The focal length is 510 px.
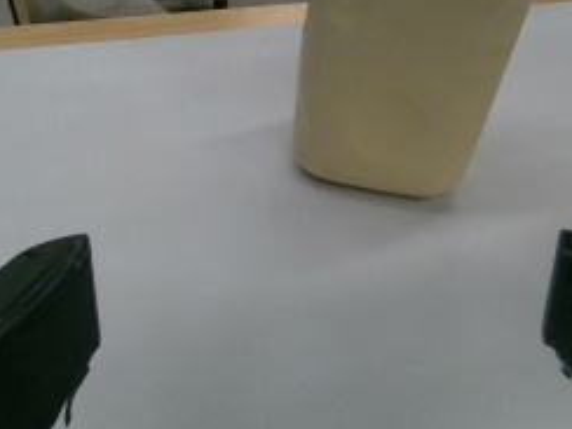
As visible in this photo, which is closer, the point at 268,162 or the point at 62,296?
the point at 62,296

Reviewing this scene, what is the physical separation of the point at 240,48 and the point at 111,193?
6.86 inches

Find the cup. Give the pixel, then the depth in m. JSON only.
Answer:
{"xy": [411, 59], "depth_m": 0.200}

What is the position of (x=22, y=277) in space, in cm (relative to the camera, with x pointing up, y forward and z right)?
(-0.9, 7.4, -3.9)

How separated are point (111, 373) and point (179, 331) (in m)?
0.027

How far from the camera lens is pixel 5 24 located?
1.227 metres

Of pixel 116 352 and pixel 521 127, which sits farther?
pixel 521 127

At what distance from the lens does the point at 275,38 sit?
379 millimetres

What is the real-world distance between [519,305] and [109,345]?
158 millimetres

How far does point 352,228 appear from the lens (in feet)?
0.758

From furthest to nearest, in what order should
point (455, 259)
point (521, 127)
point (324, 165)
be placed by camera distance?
point (521, 127), point (324, 165), point (455, 259)

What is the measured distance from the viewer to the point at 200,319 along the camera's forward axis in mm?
188

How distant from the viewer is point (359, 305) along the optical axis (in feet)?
0.649

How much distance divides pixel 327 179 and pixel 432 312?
3.46 inches

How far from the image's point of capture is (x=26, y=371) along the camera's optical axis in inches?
2.64

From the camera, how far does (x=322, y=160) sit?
0.788 ft

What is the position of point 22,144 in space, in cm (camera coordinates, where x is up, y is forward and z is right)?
(3.7, 26.1, -13.8)

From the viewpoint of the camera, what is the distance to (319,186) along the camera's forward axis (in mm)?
251
